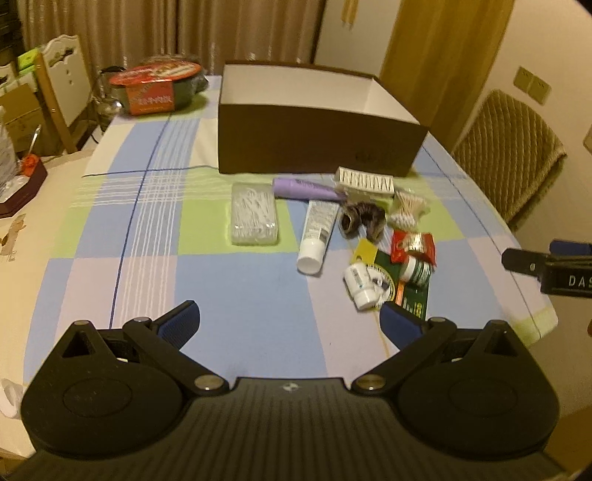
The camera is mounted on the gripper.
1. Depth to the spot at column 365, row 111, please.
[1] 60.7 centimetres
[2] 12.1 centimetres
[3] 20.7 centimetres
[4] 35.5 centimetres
1
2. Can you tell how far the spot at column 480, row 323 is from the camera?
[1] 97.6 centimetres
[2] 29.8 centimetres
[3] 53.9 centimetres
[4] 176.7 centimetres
2
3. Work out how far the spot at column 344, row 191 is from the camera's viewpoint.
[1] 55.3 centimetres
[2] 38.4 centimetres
2
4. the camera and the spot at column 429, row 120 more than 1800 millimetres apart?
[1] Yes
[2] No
2
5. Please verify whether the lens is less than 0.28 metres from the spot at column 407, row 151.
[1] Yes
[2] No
2
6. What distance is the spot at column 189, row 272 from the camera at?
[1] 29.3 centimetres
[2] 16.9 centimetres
1
